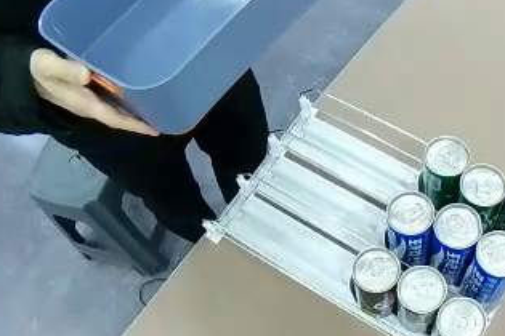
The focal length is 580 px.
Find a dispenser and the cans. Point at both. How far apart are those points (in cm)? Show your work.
Dispenser: at (303, 196), depth: about 78.0 cm
Cans: at (451, 264), depth: about 61.3 cm
Offset in the image plane: about 18.4 cm
Depth offset = 78.0 - 61.3 = 16.7 cm
Total distance = sqrt(offset in the image plane^2 + depth offset^2) = sqrt(18.4^2 + 16.7^2) = 24.8 cm
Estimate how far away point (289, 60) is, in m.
2.039
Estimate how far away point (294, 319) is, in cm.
72.7
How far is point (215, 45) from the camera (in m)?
0.500
